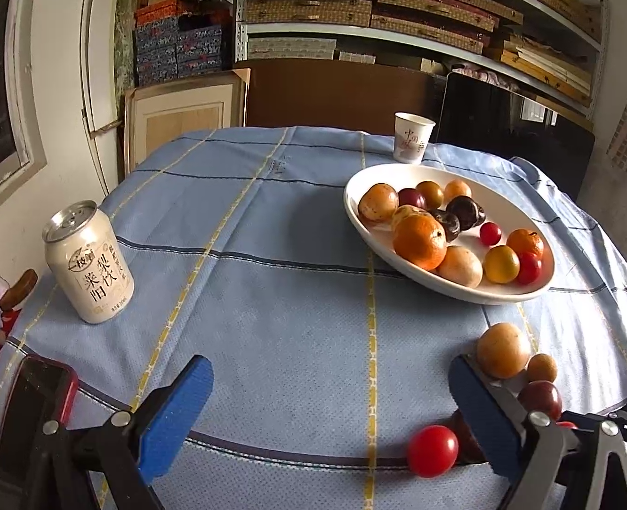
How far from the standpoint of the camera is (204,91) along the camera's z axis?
1097mm

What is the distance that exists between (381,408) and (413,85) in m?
1.320

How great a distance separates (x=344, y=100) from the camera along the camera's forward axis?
1154 mm

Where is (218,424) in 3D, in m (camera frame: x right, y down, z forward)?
(-0.061, 0.103, 0.151)

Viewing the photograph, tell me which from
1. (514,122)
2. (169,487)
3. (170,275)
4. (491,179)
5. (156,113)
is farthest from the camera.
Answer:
(156,113)

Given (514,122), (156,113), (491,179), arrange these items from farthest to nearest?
(156,113) > (514,122) > (491,179)

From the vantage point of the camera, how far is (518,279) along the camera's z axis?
237 millimetres

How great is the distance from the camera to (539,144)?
1.043 m

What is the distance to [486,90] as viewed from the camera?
96.0cm

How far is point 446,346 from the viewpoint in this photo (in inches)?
7.91

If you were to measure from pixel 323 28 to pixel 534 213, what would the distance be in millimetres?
1135

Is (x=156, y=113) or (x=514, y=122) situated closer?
(x=514, y=122)

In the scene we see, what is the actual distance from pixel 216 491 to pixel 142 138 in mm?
1499

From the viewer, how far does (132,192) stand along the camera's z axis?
349 mm

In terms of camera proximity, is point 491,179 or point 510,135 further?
point 510,135

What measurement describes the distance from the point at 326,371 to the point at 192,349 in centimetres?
9.9

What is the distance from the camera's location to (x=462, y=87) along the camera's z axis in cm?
98.1

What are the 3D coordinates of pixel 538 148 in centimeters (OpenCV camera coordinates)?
(111.0, -56.6, 105.6)

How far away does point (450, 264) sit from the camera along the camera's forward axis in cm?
22.6

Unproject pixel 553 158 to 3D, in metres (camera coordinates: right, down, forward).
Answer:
(1.231, -0.540, 1.060)

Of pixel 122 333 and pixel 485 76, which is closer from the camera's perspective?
pixel 122 333

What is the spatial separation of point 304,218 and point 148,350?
21.2 centimetres

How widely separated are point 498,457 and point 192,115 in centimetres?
143.0
